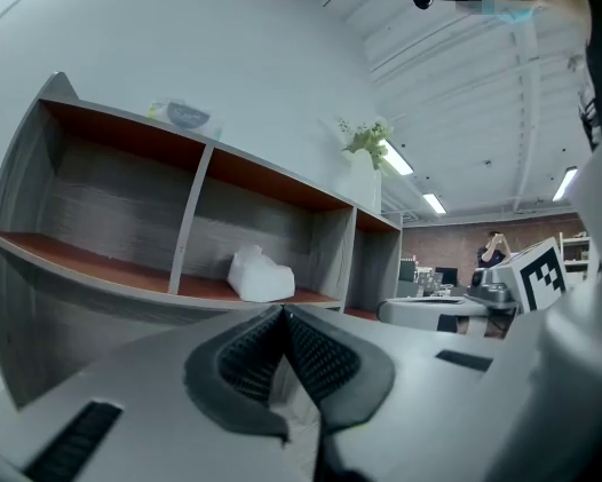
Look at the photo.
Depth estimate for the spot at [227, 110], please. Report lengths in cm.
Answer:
I'd estimate 31.1 cm.
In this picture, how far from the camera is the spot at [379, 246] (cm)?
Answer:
It's 56.6 cm away.
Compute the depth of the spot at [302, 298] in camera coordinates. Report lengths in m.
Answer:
0.330 m.
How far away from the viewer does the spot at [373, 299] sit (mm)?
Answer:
549 mm from the camera.
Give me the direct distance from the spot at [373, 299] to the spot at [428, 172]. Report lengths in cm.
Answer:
291.6 cm or so.
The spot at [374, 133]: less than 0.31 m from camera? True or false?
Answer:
false
